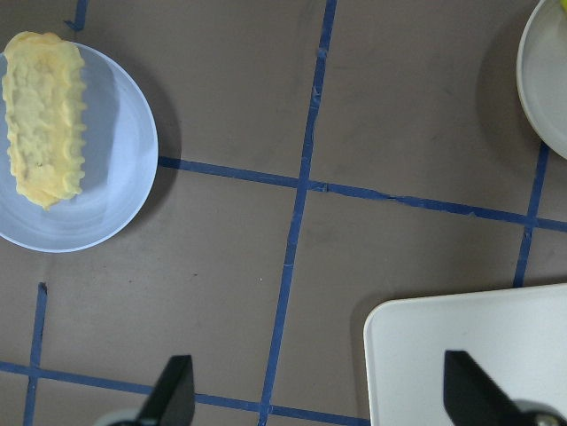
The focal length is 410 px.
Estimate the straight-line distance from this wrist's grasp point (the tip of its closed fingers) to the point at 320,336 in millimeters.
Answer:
274

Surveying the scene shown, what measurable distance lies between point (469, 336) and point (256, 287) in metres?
0.223

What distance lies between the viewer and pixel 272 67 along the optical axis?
1.334 feet

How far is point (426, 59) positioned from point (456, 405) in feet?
1.169

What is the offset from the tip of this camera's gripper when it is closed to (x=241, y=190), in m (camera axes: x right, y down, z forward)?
(-0.056, -0.080, 0.255)

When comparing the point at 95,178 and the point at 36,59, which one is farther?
the point at 95,178

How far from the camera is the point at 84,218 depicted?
0.414m

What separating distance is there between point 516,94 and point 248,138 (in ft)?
0.886

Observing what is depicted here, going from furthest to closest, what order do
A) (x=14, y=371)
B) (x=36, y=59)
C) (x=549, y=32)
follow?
(x=14, y=371)
(x=549, y=32)
(x=36, y=59)

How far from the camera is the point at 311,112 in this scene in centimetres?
41.0

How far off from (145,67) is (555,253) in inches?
17.85

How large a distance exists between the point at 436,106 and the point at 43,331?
0.460 meters

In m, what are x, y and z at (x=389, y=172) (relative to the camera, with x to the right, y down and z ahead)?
(0.104, -0.041, 0.414)

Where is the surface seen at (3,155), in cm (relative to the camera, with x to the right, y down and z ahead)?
(-28.1, -5.7, 40.8)

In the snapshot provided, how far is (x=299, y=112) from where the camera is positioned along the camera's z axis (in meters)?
0.410

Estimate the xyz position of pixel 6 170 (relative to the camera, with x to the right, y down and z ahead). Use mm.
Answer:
(-278, -42, 410)

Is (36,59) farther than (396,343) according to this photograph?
No

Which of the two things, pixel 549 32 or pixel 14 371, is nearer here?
pixel 549 32

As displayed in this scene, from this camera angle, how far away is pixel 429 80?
40.8cm

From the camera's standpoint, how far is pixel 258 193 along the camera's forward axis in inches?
16.34

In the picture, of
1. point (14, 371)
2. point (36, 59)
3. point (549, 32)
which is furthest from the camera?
point (14, 371)

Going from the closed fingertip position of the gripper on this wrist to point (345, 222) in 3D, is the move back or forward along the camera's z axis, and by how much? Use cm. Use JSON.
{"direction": "forward", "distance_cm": 25.7}

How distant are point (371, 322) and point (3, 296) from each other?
379mm

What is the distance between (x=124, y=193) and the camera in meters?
0.411

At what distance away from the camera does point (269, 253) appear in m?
0.419

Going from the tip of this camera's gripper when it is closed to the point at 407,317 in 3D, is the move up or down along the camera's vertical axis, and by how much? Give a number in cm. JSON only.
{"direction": "down", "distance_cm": 4.8}

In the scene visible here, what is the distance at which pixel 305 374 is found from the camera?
0.427m
